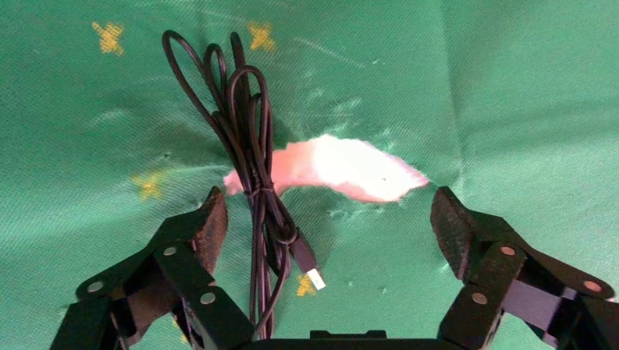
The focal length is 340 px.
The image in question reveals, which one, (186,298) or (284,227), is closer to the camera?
(186,298)

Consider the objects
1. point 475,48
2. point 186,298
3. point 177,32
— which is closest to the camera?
point 186,298

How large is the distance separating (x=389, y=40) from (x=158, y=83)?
0.108 m

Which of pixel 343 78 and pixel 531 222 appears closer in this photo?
pixel 343 78

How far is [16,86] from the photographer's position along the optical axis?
0.139 metres

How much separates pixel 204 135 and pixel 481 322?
5.00 inches

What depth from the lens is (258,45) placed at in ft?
0.506

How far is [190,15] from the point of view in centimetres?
14.8

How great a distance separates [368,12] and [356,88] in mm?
36

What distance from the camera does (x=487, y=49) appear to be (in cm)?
17.3

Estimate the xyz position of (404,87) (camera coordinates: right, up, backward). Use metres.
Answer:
(0.047, 0.043, -0.168)

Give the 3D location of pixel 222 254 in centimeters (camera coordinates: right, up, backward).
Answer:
(-4.1, -3.8, -16.0)

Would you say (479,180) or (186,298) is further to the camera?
(479,180)

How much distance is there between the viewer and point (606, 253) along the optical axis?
19.8 cm

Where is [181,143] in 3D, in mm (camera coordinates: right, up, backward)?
(-58, 14, -152)

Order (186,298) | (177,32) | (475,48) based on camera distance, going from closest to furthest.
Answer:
(186,298) → (177,32) → (475,48)

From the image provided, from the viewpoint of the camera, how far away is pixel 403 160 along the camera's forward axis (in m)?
0.171

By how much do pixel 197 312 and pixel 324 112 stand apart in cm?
10.8

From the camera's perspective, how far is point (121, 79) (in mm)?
145

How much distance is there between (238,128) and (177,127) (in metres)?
0.028

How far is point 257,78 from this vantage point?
5.93 inches

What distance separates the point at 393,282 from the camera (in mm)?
176

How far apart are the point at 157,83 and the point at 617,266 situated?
0.888 feet
